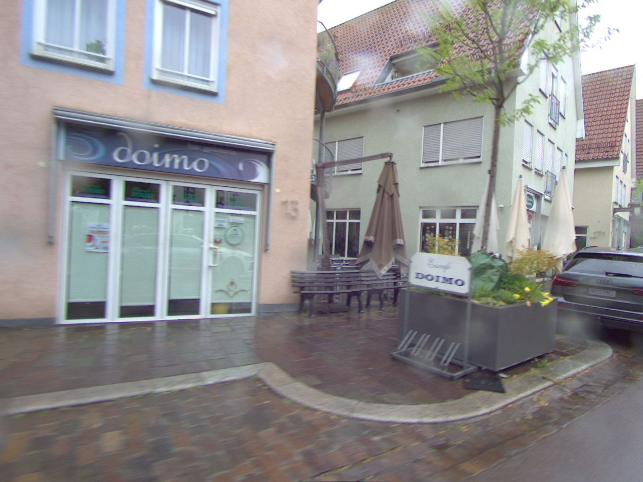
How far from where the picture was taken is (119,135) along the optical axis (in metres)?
6.23

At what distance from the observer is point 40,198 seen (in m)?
5.88

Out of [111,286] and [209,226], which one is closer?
[111,286]

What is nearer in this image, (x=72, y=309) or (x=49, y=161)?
(x=49, y=161)

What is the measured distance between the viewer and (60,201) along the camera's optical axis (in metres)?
6.08

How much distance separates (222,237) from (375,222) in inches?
125

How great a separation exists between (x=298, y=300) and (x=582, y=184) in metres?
20.2

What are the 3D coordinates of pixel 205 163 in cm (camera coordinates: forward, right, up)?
(670, -191, 124)

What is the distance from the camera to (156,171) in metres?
6.56

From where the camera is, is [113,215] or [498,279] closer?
[498,279]

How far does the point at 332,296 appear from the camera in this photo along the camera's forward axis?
28.1 ft

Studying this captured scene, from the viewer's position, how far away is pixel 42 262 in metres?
5.92

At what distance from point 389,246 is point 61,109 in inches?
238

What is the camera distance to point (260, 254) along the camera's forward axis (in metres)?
7.16

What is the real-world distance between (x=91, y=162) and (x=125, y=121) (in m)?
0.81

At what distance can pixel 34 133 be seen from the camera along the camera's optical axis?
19.1 feet

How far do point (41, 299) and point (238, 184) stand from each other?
3.30 meters

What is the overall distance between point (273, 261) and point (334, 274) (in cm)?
125

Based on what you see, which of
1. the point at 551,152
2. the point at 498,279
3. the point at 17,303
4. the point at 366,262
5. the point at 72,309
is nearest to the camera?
the point at 498,279

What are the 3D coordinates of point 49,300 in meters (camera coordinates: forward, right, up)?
(5.94, -3.90, -0.82)

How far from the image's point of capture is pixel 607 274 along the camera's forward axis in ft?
19.1

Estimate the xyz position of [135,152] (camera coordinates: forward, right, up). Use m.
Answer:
(6.30, -2.85, 1.31)

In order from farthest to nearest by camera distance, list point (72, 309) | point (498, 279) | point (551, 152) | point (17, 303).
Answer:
point (551, 152) → point (72, 309) → point (17, 303) → point (498, 279)
